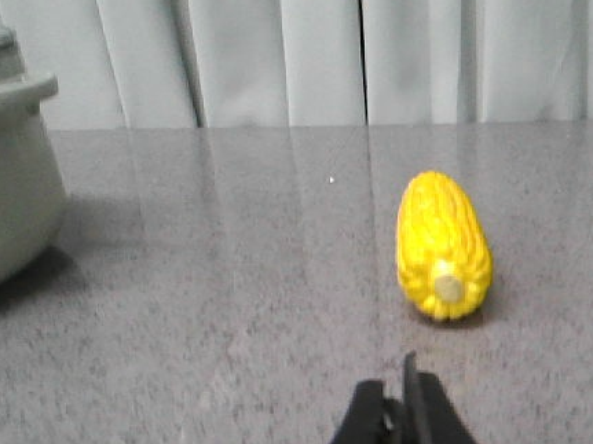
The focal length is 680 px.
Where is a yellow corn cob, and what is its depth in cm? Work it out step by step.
Position in the image: (443, 256)
Opposite edges: (396, 246), (487, 246)
Size in the image = 487 − 396 = 91 px
Physical size ≈ 4.8 cm
Distance = focal length × physical size ÷ size in the image = 680 × 4.8 ÷ 91 = 35.9 cm
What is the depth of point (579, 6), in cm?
70.4
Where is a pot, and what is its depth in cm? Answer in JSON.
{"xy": [7, 187], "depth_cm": 38.7}
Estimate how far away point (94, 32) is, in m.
0.761
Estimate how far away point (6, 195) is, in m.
0.387
